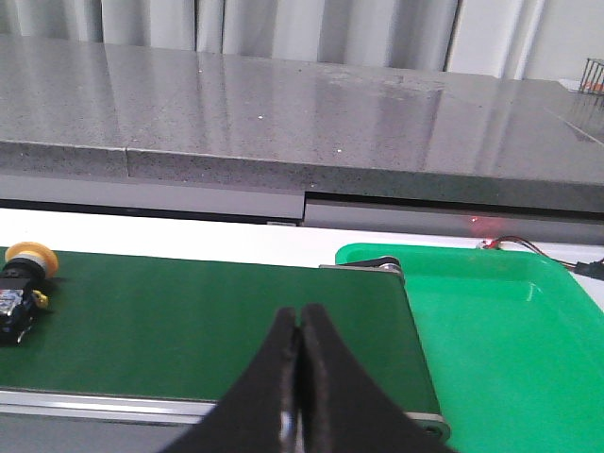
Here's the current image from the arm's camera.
Measured from the camera, the surface at x=473, y=69 is 111.8 cm away.
In this image, the depth of the surface at x=174, y=385 is roughly 30.3 cm.
The direct distance between the surface at x=305, y=260 and the surface at x=174, y=385 works out to 26.9 cm.
The camera sees the surface at x=585, y=353 at a depth of 44.9 cm.
The image puts the surface at x=361, y=279 at a depth of 41.4 cm.
The range from the camera to the surface at x=305, y=260 is 55.1 cm.
In camera coordinates, the surface at x=152, y=42 has a depth of 108.9 cm.
Relative to the camera, the surface at x=327, y=307 sits at a depth of 38.0 cm.
